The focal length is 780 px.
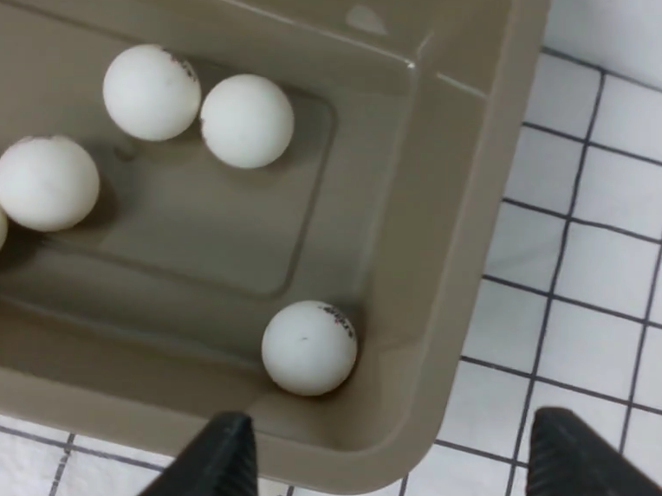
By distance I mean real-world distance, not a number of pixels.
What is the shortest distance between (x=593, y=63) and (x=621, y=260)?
10.3cm

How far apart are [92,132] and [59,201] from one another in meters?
0.051

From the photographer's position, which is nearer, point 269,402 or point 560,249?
point 269,402

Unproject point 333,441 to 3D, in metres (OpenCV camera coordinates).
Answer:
(0.001, 0.068, 0.274)

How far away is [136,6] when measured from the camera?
0.371 meters

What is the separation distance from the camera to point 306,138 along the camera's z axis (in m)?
0.368

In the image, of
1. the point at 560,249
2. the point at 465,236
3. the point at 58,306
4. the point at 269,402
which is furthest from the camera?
the point at 560,249

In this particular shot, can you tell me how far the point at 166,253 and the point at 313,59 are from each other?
4.50 inches

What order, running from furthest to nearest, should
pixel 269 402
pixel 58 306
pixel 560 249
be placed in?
pixel 560 249
pixel 58 306
pixel 269 402

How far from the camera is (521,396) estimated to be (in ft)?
1.174

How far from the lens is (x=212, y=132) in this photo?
0.333m

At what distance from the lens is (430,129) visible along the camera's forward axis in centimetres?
34.3

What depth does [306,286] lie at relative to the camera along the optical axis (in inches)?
13.99

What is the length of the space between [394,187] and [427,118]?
35 millimetres

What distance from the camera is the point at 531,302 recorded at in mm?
366

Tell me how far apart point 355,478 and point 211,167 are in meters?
0.165

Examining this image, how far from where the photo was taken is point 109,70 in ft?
1.096

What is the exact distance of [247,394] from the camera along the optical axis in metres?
0.314

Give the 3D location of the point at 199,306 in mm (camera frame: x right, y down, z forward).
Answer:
(-58, 26, 349)

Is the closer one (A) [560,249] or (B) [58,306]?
(B) [58,306]

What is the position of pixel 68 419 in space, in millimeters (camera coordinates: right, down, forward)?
(-83, 55, 253)

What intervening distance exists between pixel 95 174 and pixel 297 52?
0.362 ft
